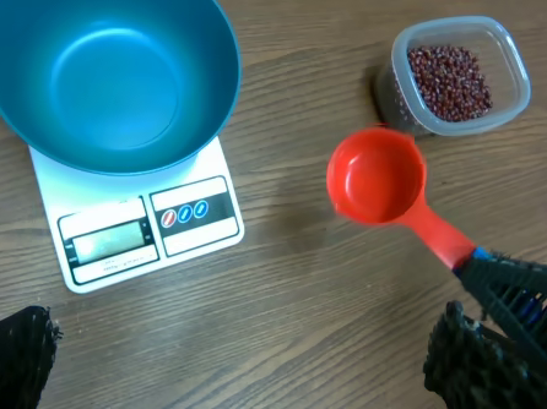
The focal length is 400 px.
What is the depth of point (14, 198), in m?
0.321
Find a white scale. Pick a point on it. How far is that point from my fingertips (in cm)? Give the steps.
Where the fingertips would meet: at (245, 330), depth ~ 9.5 cm
White scale: at (134, 224), depth ~ 32.7 cm
Forward = object depth - fingertip depth = 32.7 - 9.5 = 23.2 cm
Right of the fingertips ~ -9.3 cm
Down from the fingertips ~ -0.5 cm
Total distance = sqrt(forward**2 + right**2 + down**2) = sqrt(23.2**2 + (-9.3)**2 + (-0.5)**2) = 25.0 cm
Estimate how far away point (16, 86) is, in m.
0.281
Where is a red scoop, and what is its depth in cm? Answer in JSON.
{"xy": [377, 172], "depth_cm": 27.9}
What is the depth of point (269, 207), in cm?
38.6
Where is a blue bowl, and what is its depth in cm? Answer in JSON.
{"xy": [109, 52], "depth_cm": 33.0}
